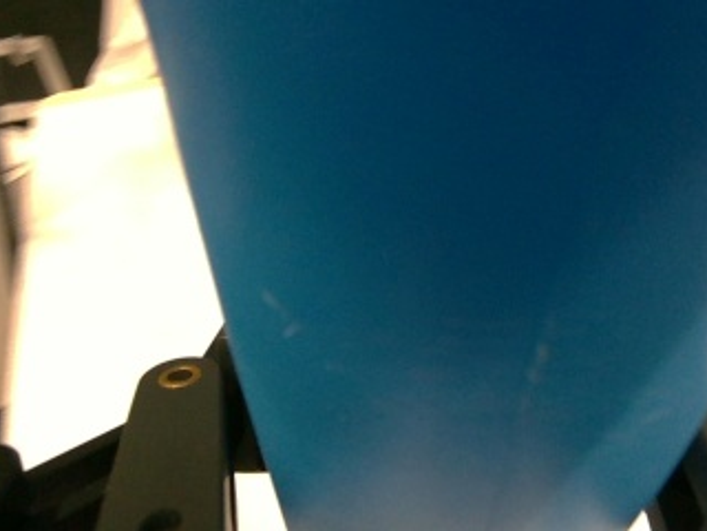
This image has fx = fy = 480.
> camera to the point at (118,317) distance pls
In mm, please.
293
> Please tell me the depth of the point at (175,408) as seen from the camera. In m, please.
0.072
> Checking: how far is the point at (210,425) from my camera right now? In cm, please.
6.9
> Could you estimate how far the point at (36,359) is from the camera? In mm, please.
271
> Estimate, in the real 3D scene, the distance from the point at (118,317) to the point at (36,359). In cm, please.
4.6
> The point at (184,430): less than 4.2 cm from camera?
no
